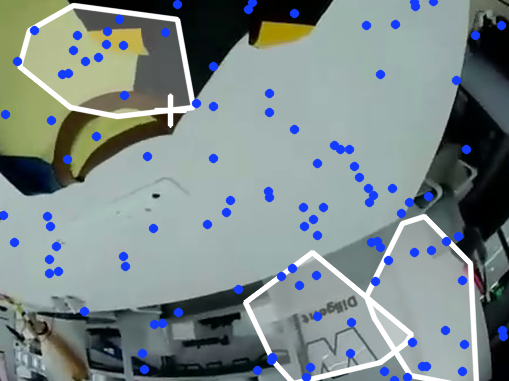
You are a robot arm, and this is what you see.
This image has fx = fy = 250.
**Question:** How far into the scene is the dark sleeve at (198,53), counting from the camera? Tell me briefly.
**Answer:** 15.8 cm or so.

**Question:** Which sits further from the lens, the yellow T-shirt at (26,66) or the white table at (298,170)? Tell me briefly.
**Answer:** The white table is further away.

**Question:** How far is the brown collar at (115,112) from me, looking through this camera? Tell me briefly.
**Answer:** I'd say 17.5 cm.

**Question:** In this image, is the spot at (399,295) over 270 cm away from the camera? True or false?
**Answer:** false

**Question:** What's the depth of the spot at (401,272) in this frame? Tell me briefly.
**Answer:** About 182.4 cm.

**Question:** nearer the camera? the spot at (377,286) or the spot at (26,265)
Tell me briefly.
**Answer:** the spot at (26,265)

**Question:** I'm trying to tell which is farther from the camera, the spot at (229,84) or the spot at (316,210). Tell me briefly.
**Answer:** The spot at (316,210) is the farther one.

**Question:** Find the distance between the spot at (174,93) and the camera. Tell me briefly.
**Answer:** The camera is 18.0 cm from the spot at (174,93).

